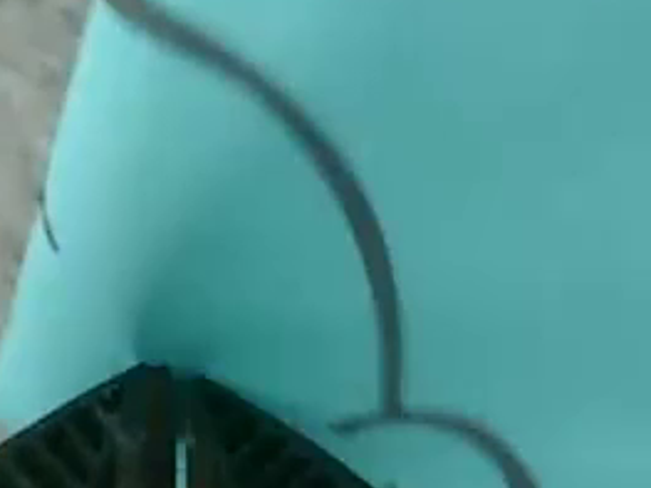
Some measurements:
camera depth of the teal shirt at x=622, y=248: 11.1 cm
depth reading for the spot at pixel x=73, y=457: 11.2 cm
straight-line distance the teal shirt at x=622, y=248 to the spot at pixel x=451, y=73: 2.4 cm
